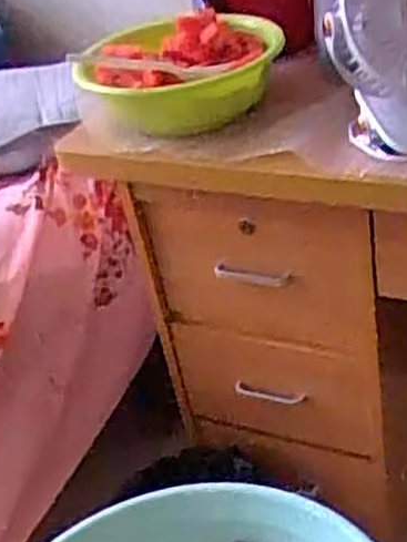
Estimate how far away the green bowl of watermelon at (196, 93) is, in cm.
102.3
